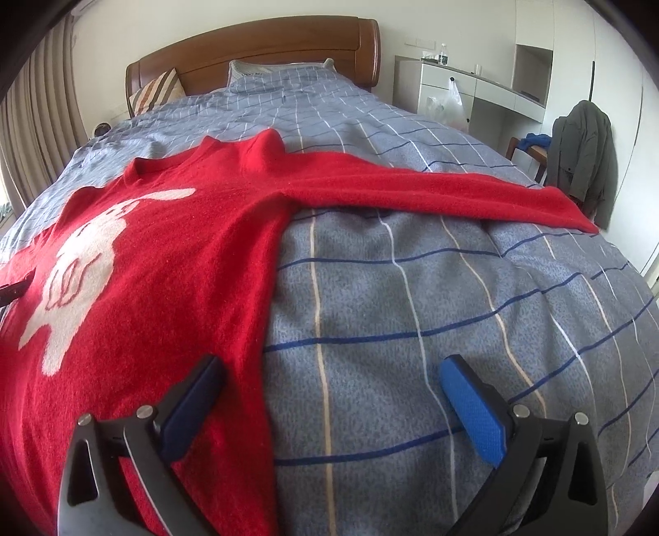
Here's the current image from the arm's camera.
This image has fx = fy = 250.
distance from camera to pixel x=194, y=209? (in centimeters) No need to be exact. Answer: 17 cm.
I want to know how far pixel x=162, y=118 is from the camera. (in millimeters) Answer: 805 mm.
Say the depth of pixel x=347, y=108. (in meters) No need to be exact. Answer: 0.52 m.
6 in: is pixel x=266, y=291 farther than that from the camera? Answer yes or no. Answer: No.
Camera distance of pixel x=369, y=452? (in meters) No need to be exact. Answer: 0.07 m.
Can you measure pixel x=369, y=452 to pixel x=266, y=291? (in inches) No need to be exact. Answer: 3 in.
